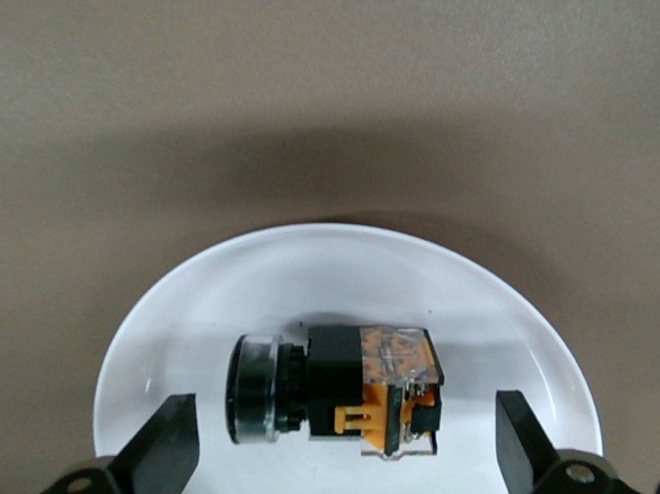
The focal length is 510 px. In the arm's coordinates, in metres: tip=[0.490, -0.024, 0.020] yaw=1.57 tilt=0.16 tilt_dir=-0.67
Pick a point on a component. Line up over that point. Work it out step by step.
Component: pixel (366, 384)
Where the gripper would land: (346, 401)
Error right in the image ≈ 0.007 m
Error up in the image ≈ 0.009 m
Image right, in the arm's axes = (cos(yaw), sin(yaw)) = (cos(1.57), sin(1.57)) = (0.001, 1.000)
Image up, in the arm's axes = (-sin(yaw), cos(yaw)) = (-1.000, 0.001)
Move = error right · image right + error up · image up = 0.007 · (0.001, 1.000) + 0.009 · (-1.000, 0.001) = (-0.009, 0.007) m
New position = tip + move = (0.490, -0.024) + (-0.009, 0.007) = (0.481, -0.017) m
Length of the move = √((-0.009)² + 0.007²) = 0.011 m
Already lined up (within 0.02 m)? 0.011 < 0.02, so yes
